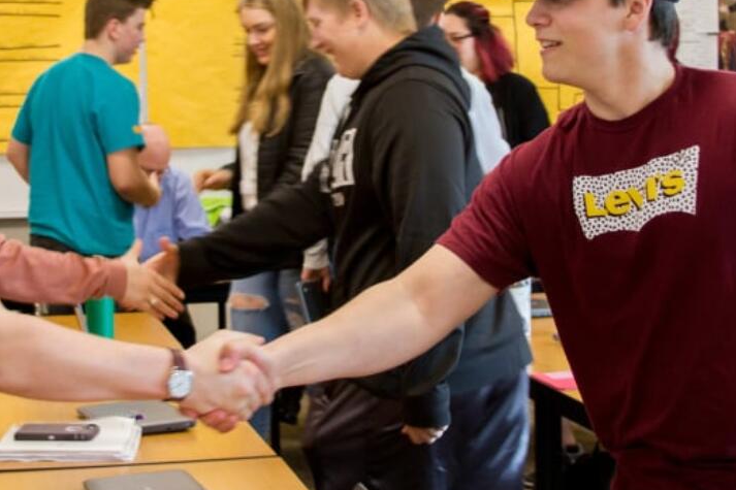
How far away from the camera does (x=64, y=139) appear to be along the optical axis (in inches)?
182

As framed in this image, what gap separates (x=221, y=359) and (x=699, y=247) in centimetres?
79

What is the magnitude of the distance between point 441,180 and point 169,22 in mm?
3935

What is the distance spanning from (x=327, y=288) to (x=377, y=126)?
88 centimetres

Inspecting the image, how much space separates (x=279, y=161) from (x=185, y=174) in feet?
6.42

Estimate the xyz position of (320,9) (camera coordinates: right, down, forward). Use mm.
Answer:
(-101, -503, 2952)

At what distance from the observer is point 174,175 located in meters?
5.87

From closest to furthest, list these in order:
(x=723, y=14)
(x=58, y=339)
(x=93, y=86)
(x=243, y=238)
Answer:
1. (x=58, y=339)
2. (x=243, y=238)
3. (x=93, y=86)
4. (x=723, y=14)

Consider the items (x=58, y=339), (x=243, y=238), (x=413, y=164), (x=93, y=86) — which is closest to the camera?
(x=58, y=339)

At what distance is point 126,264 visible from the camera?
312 centimetres

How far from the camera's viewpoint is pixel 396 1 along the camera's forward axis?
2.95 metres

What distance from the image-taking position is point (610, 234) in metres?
1.86

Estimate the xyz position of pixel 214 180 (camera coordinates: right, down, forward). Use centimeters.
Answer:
(-62, -26, 558)

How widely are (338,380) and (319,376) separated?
26.7 inches

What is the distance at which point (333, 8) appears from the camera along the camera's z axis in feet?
9.60

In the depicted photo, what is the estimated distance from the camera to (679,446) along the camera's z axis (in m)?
1.81

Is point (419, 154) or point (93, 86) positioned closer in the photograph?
point (419, 154)

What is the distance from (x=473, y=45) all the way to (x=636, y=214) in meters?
3.60

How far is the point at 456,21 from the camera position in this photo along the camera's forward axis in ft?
17.2

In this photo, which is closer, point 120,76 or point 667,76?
point 667,76

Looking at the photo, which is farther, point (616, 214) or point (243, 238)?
point (243, 238)

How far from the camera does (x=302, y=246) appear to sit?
3309 millimetres

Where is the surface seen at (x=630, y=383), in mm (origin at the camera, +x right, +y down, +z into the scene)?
(346, 182, 1862)
